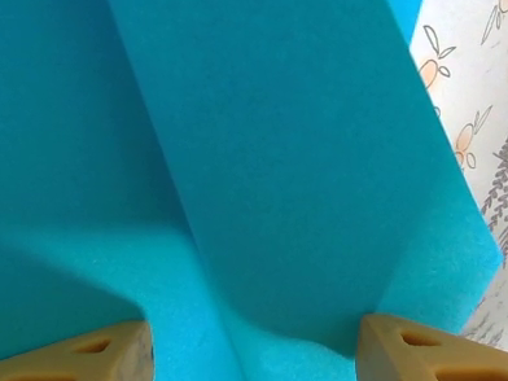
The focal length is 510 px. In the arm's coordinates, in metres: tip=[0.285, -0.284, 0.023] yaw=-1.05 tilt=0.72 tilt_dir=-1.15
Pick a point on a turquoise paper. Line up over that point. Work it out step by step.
Turquoise paper: pixel (69, 268)
Where the gripper would land: (234, 324)
Offset right in the picture ≈ -0.025 m
Offset up in the picture ≈ 0.025 m
Picture right, in the arm's axes = (cos(yaw), sin(yaw)) = (cos(-1.05), sin(-1.05)) = (0.498, -0.867)
Picture up, in the arm's axes = (-sin(yaw), cos(yaw)) = (0.867, 0.498)
Move = offset right * picture right + offset up * picture up = -0.025 * (0.498, -0.867) + 0.025 * (0.867, 0.498) = (0.009, 0.034) m
Goal = tip + move = (0.285, -0.284) + (0.009, 0.034) = (0.294, -0.250) m
Length of the move = sqrt(0.009^2 + 0.034^2) = 0.035 m
Lined up to begin with (within 0.02 m)? 0.035 >= 0.02, so no
